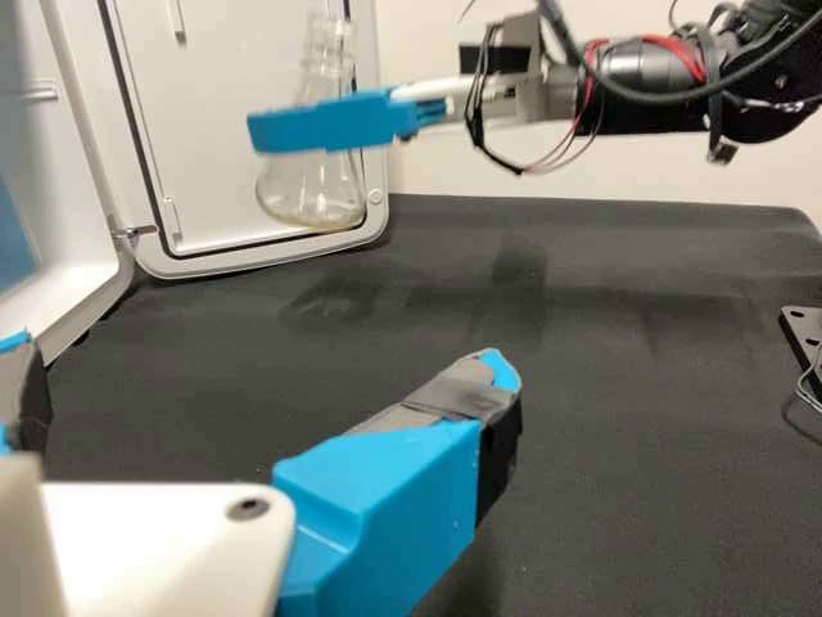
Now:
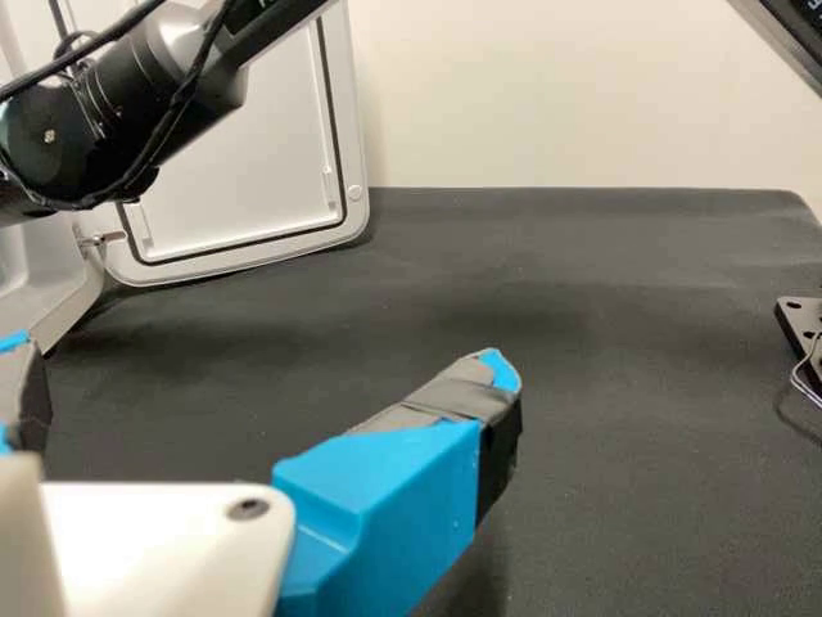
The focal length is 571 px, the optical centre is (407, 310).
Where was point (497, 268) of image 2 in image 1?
[510, 272]
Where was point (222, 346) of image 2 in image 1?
[247, 337]
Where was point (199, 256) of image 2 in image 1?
[225, 252]
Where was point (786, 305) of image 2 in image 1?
[790, 314]
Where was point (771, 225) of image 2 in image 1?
[776, 239]
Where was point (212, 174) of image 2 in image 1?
[240, 174]
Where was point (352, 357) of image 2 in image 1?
[371, 351]
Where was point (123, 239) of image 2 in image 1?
[155, 233]
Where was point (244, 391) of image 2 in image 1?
[269, 379]
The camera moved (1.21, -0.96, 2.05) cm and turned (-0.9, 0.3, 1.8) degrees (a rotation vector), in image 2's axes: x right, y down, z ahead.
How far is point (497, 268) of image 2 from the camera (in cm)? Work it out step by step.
Match in image 1: (510, 272)
Lens distortion: small
Without the rotation = (510, 272) rotated by (0.9, -0.3, -1.8) degrees = (506, 260)
Parallax in x = 506 - 497 = 9 px, too small to triangulate
Estimated depth ≈ 55.2 cm
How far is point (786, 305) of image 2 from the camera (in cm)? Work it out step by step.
Match in image 1: (790, 314)
Lens distortion: too large to triangulate
Estimated depth ≈ 43.8 cm
